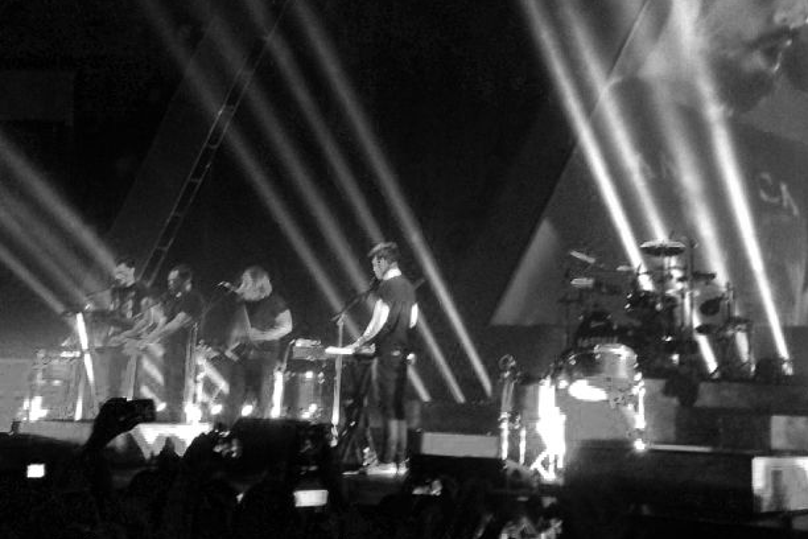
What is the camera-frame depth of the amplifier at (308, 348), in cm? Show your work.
Edge pixels: (290, 348), (325, 351)
Actual size across the line of sight ≈ 31.1 cm
Size in the image = √((325 − 290)² + (351 − 348)²) = 35 px
Focal length ≈ 1070 px
Distance from the camera = focal length × actual size ÷ size in the image = 1070 × 31.1 ÷ 35 = 950.8 cm
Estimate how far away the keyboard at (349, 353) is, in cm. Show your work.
Edge pixels: (324, 352), (375, 352)
Actual size across the line of sight ≈ 36.3 cm
Size in the image = 375 − 324 = 51 px
Distance from the camera = focal length × actual size ÷ size in the image = 1070 × 36.3 ÷ 51 = 761.6 cm
